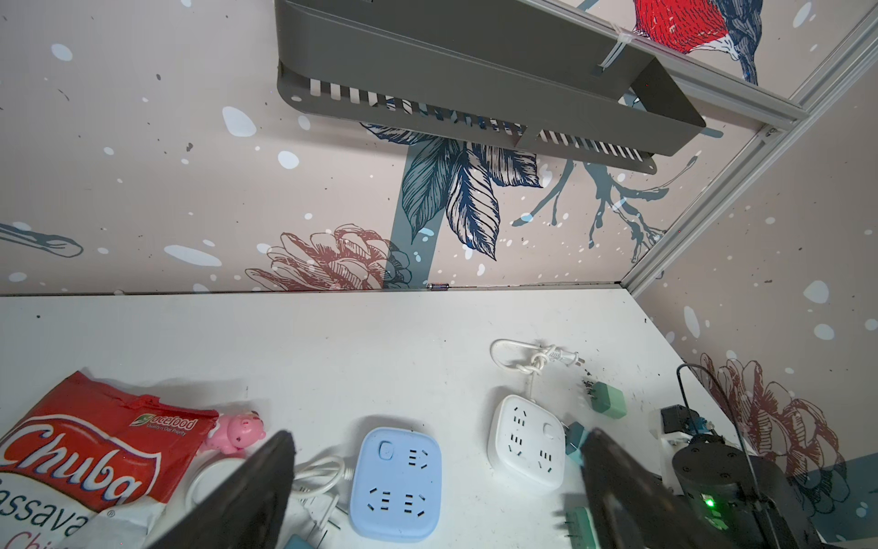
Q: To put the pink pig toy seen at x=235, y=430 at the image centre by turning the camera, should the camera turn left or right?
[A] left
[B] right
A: [A]
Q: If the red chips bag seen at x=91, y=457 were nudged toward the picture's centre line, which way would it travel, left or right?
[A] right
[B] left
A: [A]
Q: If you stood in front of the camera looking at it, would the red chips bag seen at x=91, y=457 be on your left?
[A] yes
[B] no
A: [B]
